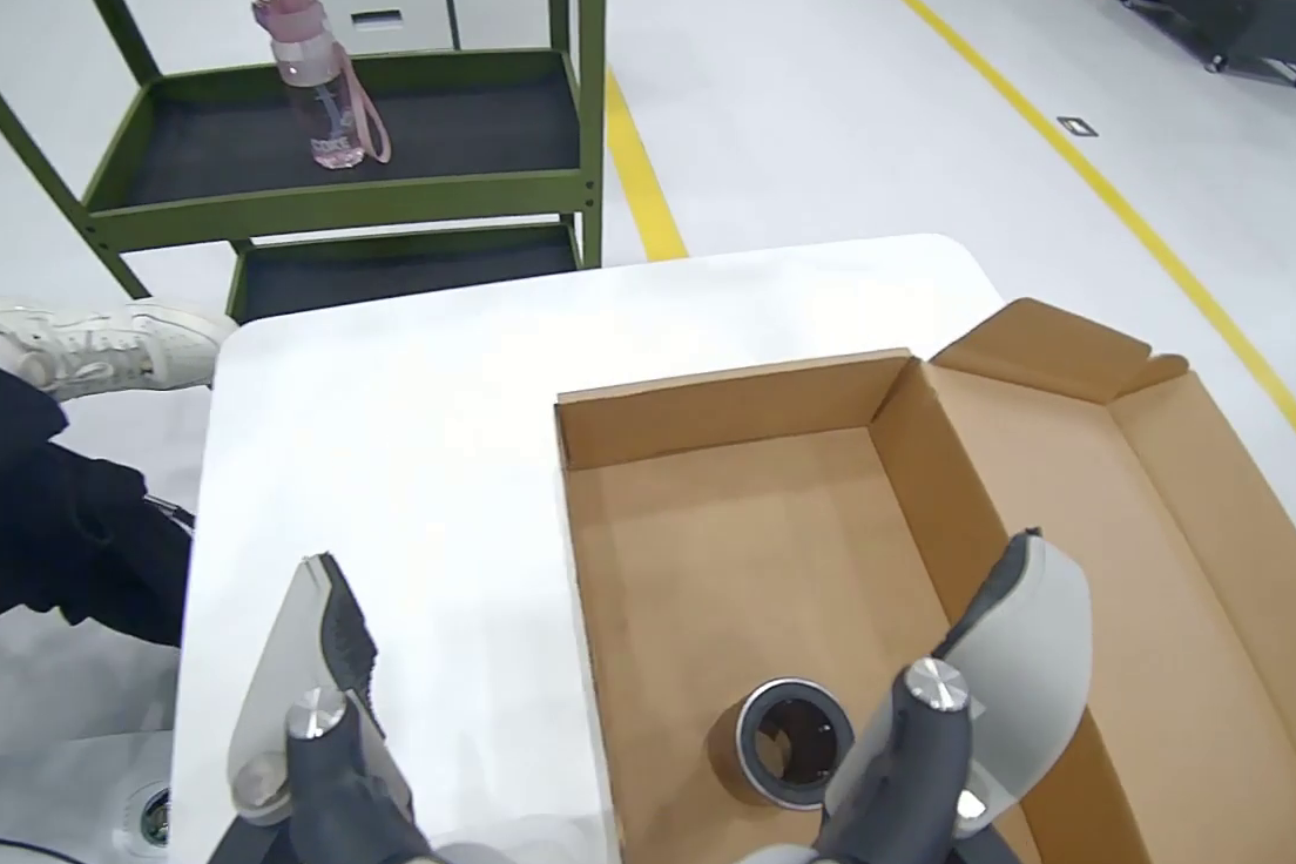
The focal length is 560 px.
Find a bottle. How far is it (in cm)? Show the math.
Pixel: (328, 100)
Endpoints: (286, 88), (350, 61)
Span in the image = sqrt((350 - 286)**2 + (88 - 61)**2) = 69 px
Real span ~ 8.6 cm
Depth = focal length * real span / span in the image = 560 * 8.6 / 69 = 69.8 cm
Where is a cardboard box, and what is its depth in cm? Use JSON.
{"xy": [1226, 818], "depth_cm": 23.4}
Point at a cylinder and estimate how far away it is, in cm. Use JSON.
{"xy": [777, 746], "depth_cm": 26.6}
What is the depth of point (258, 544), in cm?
32.7
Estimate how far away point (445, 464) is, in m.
0.354
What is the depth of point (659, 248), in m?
1.299
